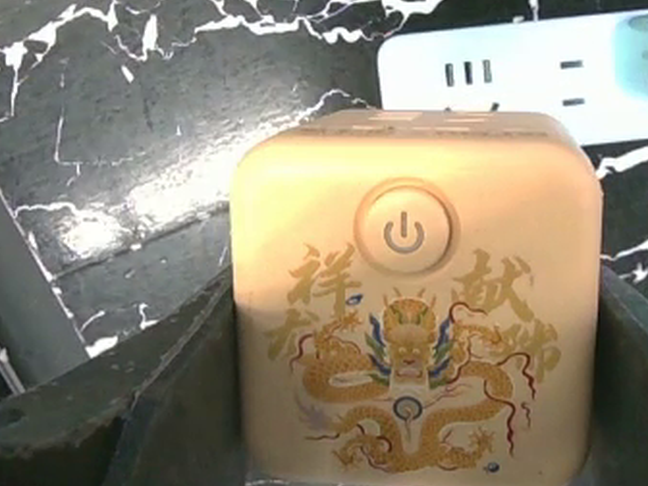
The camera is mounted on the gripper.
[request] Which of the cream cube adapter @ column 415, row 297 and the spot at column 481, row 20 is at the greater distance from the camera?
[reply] spot at column 481, row 20
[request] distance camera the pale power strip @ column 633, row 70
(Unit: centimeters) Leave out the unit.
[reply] 23.5
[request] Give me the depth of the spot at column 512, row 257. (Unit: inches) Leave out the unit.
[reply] 4.2
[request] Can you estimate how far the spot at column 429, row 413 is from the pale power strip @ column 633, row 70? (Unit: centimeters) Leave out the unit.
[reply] 16.9
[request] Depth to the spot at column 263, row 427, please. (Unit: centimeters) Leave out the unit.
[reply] 12.3
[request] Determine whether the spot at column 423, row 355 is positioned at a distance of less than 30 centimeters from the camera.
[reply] Yes
